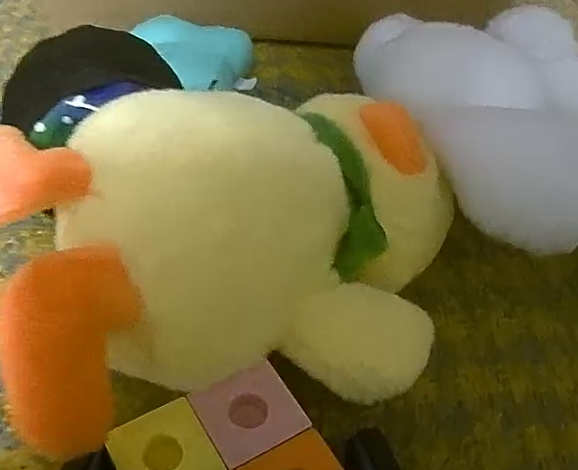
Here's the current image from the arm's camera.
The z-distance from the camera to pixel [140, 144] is 0.108 m.
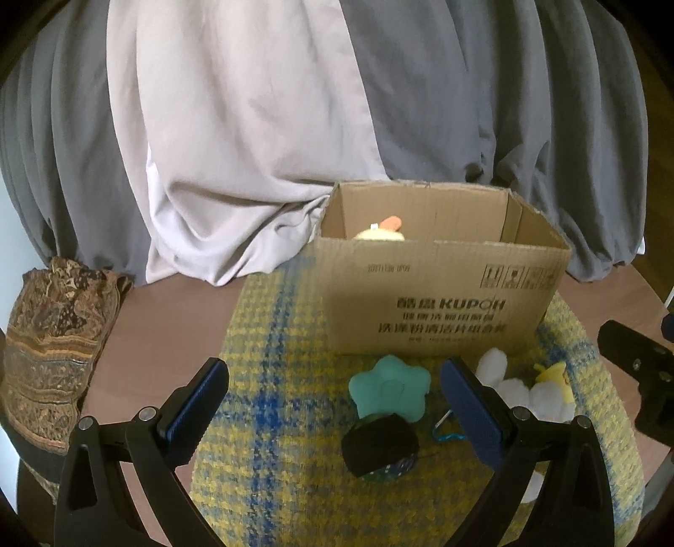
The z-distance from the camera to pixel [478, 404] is 0.071 m.
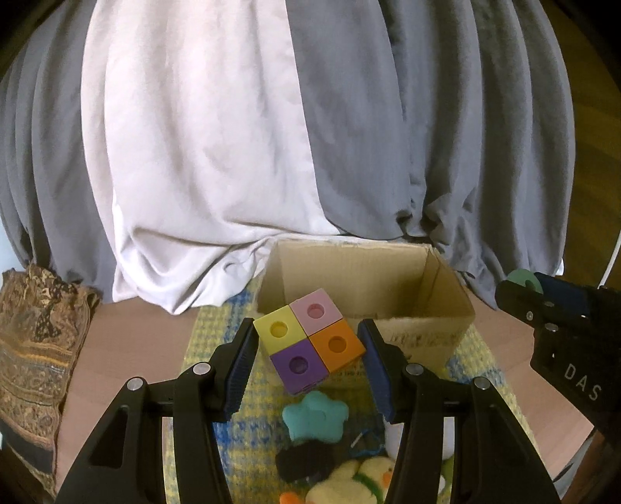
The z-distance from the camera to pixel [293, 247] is 0.338 m.
